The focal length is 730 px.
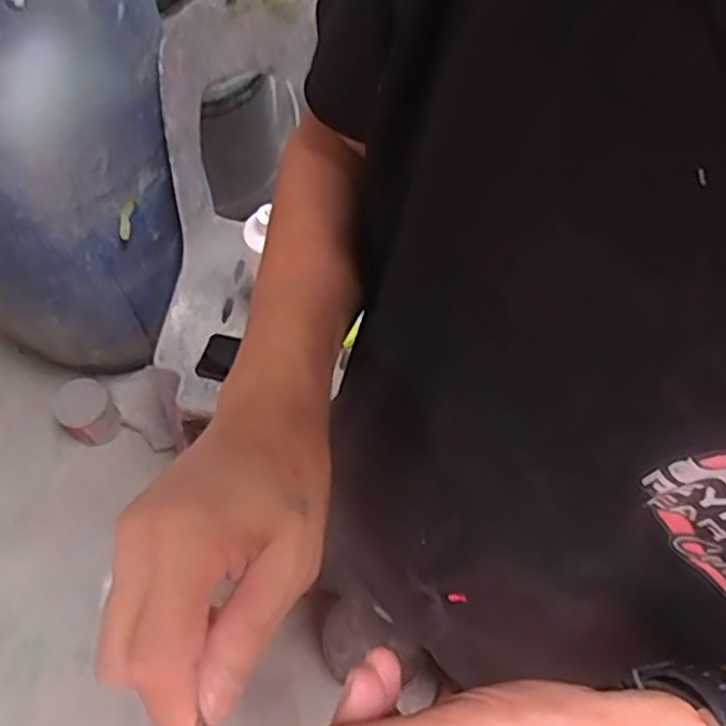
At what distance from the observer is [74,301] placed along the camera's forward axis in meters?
1.173

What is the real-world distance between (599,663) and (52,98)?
88.1cm

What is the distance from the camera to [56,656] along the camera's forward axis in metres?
1.279

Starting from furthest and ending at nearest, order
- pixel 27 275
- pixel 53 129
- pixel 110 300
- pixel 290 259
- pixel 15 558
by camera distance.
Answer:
pixel 15 558, pixel 110 300, pixel 27 275, pixel 53 129, pixel 290 259

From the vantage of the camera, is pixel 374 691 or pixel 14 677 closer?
pixel 374 691

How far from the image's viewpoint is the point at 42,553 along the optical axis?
4.478ft

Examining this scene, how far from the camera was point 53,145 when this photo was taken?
94.8cm

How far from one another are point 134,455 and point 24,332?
0.339 metres

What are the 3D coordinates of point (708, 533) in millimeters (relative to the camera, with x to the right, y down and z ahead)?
(121, 60, 255)

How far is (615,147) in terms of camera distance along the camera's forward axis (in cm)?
22.9

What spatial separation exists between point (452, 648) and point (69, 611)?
44.70 inches

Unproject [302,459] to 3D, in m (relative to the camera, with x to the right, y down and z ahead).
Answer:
(-0.024, 0.038, 0.287)

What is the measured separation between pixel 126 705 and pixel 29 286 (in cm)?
73.2

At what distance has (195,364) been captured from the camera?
1.108m

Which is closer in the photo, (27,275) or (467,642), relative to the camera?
(467,642)

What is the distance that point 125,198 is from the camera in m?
1.078

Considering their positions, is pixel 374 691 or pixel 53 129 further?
pixel 53 129

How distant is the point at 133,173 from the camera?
1.069 meters

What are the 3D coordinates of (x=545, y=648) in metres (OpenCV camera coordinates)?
(0.090, 0.141, 0.359)

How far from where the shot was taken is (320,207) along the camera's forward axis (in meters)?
0.387

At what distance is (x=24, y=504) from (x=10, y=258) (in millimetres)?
568

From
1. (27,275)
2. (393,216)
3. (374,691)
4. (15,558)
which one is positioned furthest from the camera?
(15,558)

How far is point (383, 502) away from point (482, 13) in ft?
0.786
